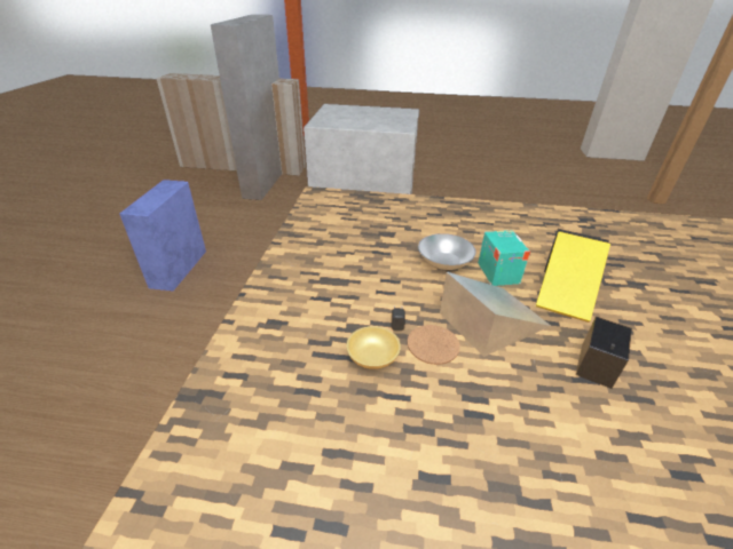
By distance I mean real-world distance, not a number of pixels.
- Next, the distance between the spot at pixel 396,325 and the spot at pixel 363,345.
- 7.0 centimeters
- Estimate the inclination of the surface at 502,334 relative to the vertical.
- 0°
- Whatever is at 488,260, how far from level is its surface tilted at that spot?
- 90°
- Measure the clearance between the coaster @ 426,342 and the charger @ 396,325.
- 1.3 centimeters
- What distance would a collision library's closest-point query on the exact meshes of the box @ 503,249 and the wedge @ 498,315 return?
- 1.0 centimeters
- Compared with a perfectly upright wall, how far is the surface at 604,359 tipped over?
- 0°
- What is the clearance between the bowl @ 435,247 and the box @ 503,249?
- 1.0 centimeters
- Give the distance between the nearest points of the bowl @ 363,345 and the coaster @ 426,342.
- 2.5 centimeters
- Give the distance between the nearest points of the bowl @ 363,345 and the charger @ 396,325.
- 2.3 centimeters
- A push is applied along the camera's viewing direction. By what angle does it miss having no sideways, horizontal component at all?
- 53°
